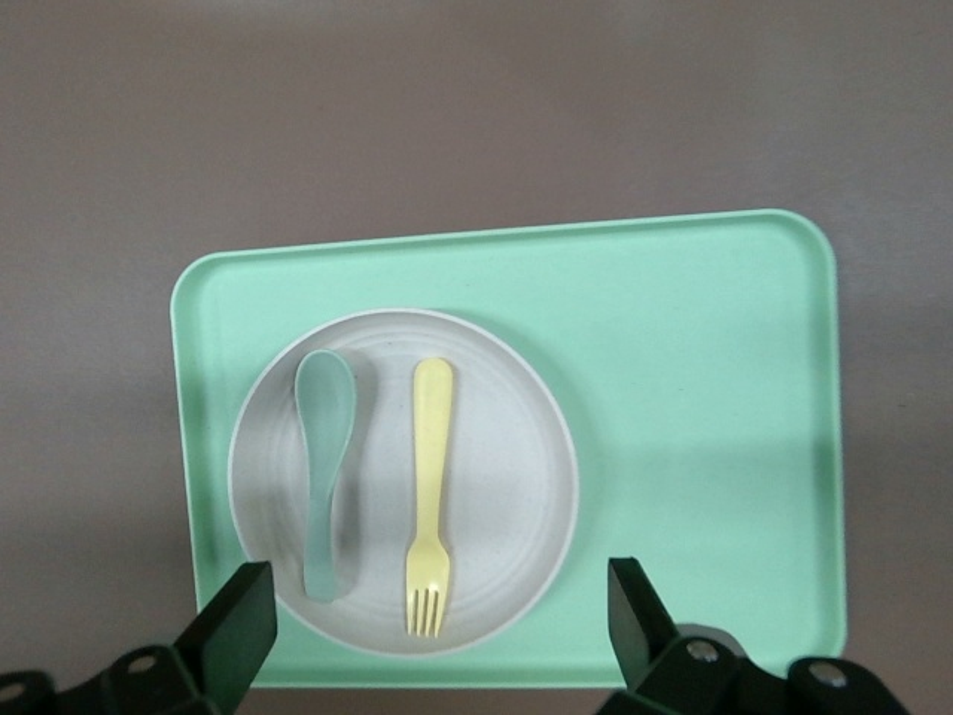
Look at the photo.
The arm's lateral step to align the jaws with the plate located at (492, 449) is 1.9 centimetres to the right.
The approach-axis offset between the TCP and the fork is 16.5 centimetres.
To be level with the plate, the gripper must still advance 17.0 centimetres.
The fork lies to the gripper's left.
